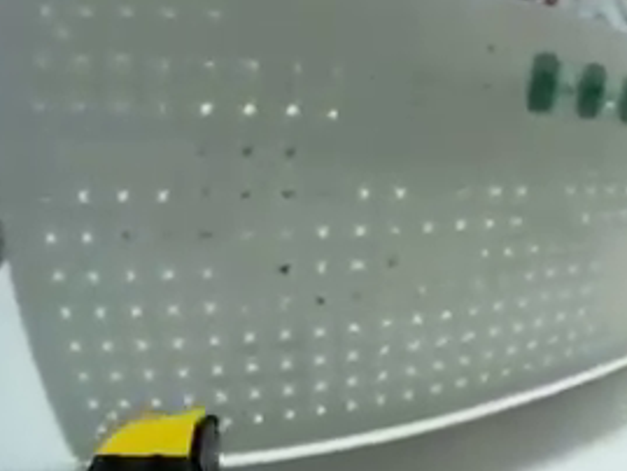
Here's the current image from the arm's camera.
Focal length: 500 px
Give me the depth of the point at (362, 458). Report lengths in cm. Roughly 40.1 centimetres
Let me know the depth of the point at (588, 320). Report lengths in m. Roughly 0.437 metres
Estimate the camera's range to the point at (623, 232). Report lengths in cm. Roughly 40.3 centimetres
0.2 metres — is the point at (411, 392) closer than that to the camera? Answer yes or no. No
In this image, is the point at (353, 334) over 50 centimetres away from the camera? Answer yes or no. No
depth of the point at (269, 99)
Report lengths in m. Roughly 0.283 metres
